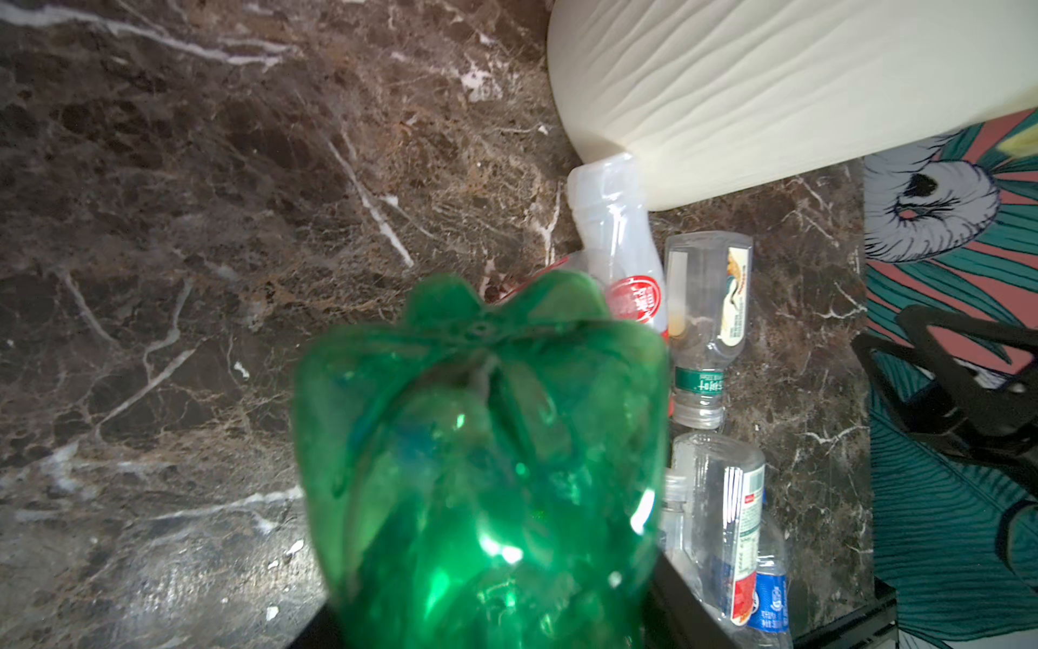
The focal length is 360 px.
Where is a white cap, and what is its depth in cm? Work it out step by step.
Location: (607, 181)
Edges: (567, 185), (640, 178)
Apparent span = √((640 - 567)² + (185 - 178)²) = 73 px
Real span ≈ 5.1 cm
Distance from the camera = focal length · real span / apparent span = 360 · 5.1 / 73 = 25.2 cm
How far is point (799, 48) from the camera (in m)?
0.18
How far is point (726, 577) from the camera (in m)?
0.28
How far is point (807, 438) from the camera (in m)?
0.48
